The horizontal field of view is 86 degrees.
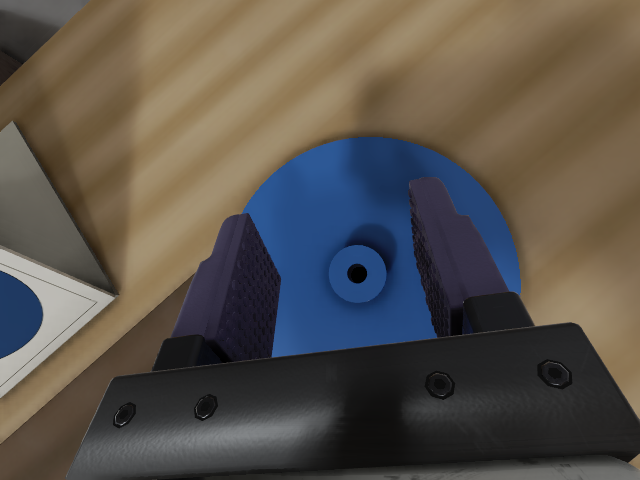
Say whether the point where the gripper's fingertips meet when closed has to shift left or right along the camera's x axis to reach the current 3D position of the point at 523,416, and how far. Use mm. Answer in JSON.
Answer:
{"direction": "right", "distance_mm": 24}

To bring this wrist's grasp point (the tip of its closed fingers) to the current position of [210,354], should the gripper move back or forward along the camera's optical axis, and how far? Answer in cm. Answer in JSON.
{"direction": "back", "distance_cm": 4.3}

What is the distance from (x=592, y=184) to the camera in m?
0.199

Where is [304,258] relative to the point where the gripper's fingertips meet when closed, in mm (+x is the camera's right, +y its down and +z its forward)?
(-16, 13, 83)

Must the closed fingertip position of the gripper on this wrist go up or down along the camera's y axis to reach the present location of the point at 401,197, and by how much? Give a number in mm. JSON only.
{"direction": "up", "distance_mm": 24}

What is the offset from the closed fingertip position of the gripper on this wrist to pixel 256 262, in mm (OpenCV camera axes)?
(-29, 10, -9)

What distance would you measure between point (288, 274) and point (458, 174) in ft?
0.391

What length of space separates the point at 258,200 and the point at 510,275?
0.516 feet

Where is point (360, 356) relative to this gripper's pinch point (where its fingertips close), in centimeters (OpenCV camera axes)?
(0.1, 2.4, -6.6)

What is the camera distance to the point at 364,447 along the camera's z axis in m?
0.054

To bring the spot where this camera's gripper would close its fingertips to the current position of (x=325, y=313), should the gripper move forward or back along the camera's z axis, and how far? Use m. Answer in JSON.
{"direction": "forward", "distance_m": 0.075}

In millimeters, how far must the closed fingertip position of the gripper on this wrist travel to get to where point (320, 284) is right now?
84

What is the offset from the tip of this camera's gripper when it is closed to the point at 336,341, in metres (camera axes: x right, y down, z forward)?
(0.003, 0.062, 0.071)

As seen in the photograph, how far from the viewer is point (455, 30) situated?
230 millimetres

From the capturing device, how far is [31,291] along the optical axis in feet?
0.705

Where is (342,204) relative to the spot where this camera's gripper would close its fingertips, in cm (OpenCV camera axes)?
(0.8, -2.1, 8.3)

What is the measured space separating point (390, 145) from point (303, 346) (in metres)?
0.135

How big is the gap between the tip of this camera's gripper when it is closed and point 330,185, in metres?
0.093

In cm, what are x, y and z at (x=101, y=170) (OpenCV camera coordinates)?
(-17.3, -5.5, 27.1)

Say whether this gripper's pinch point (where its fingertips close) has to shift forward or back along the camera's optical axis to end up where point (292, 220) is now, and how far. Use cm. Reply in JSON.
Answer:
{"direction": "forward", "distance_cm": 8.8}
